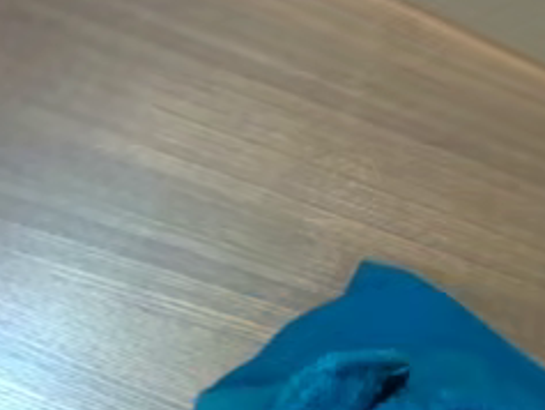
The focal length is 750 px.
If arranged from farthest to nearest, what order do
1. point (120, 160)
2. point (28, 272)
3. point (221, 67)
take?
point (221, 67)
point (120, 160)
point (28, 272)

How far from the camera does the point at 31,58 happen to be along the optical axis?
0.516 m

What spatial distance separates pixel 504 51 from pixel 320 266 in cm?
22.1

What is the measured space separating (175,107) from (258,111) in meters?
0.051

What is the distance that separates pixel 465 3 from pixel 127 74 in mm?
234

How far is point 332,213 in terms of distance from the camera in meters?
0.475

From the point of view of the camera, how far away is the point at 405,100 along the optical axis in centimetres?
51.6

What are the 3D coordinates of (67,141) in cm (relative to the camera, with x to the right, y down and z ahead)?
(-11.8, -3.6, 49.1)

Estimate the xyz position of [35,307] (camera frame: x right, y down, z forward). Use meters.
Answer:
(-0.125, 0.057, 0.443)

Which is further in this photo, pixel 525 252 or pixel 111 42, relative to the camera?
pixel 111 42

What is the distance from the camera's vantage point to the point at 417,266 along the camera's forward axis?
46.1 centimetres

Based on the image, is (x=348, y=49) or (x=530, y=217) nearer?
(x=530, y=217)

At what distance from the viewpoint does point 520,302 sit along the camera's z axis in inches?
17.77

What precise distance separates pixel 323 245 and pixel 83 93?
17.6 centimetres

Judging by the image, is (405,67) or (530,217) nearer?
(530,217)

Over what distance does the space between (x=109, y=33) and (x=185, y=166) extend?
109mm

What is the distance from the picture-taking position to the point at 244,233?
467 millimetres

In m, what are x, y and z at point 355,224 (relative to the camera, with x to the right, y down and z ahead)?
(0.053, 0.012, 0.472)

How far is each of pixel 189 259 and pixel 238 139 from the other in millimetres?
87

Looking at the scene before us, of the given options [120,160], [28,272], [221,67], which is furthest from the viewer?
[221,67]

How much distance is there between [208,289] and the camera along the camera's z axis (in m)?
0.450

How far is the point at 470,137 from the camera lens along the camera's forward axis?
50.5 centimetres

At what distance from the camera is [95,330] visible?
438mm
